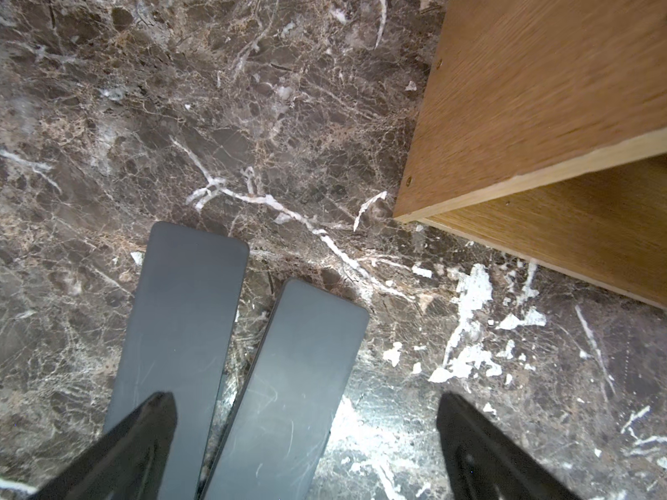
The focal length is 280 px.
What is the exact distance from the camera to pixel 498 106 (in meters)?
0.15

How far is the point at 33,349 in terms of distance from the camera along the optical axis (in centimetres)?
18.2

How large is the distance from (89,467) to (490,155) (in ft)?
0.60

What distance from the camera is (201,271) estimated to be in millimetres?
184

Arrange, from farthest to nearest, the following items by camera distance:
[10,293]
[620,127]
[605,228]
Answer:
1. [605,228]
2. [10,293]
3. [620,127]

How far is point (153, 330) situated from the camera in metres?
0.17

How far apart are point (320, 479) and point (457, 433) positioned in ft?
0.61

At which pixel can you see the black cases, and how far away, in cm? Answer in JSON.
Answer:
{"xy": [178, 324], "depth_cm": 17.9}

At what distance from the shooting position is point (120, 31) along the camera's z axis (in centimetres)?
20.0

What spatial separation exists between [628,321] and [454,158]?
26.0 centimetres

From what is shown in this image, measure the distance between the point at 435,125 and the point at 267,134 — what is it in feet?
0.42

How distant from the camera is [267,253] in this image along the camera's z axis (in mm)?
220

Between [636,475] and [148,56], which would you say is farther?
[636,475]

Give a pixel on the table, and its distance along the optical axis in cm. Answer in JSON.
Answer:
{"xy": [87, 130], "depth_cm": 19.3}

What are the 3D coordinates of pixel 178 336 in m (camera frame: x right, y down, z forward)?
(-0.105, 0.054, 0.179)

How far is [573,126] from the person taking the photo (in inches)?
4.33

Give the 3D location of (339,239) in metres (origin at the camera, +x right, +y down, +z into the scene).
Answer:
(0.004, -0.008, 0.233)

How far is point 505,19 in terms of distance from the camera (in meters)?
0.17
